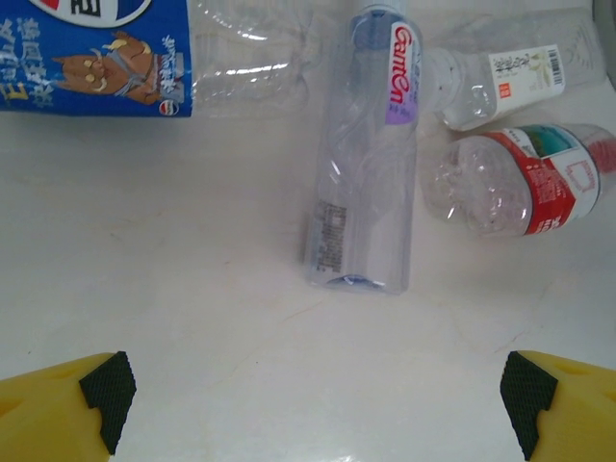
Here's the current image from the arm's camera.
**From the camera, how far is the spot at pixel [217, 37] (centimetres)? Just the number.**
16.9

**Need depth of the spot at pixel [326, 262] from the camera. Measure in centimetres. Just the number.**
22.2

**how far the spot at pixel [326, 262] from the spot at pixel [420, 266]
Measure in centimetres. Just the number.**
7.4

**The spot at pixel [53, 384] and the spot at pixel [294, 243]: distance (centimetres)? Just the number.**
15.3

**How far is the spot at pixel [105, 52] from me, looking through this camera (centimetres)? Just the number.**
14.8

**Tell me the distance from the viewpoint to the spot at pixel [325, 112]. Measure in centimetres. Just the number.**
24.0

**How far off is the spot at pixel [294, 243] from whoever took this picture (centimetres)? Just the number.**
21.9

**camera to the spot at pixel [53, 384] distance pls
Measure in centimetres. Just the number.**
7.3

